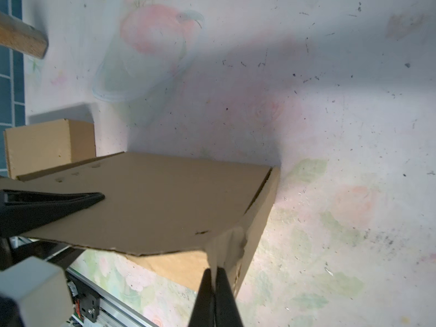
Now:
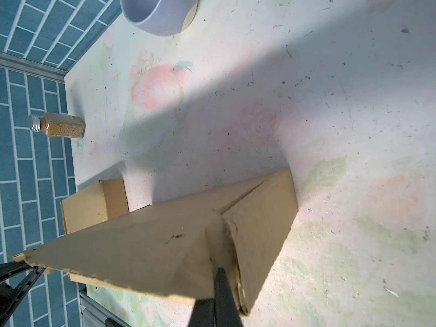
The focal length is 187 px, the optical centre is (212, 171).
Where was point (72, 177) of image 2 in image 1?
[20, 104]
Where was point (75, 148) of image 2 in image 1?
[30, 70]
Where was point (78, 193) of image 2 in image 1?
[31, 126]
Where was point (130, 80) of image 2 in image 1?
[121, 8]
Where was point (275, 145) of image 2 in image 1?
[269, 133]
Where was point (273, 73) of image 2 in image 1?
[287, 62]
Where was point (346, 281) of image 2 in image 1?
[298, 260]
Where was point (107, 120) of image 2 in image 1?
[81, 48]
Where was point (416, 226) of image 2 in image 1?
[362, 227]
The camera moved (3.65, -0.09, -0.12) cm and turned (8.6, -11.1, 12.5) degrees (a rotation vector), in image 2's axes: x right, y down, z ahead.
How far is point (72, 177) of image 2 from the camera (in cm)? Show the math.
Same point in image 1: (20, 104)
Lens distortion: small
With the camera's turn undone = (20, 104) rotated by (-8.6, 11.1, -12.5) degrees = (81, 173)
Parallax in x = 81 − 72 = 9 px, too small to triangulate
Estimated depth ≈ 69.1 cm
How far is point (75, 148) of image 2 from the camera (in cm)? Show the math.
Same point in image 1: (30, 70)
Lens distortion: small, but non-square pixels can throw off triangulation
Estimated depth ≈ 62.1 cm
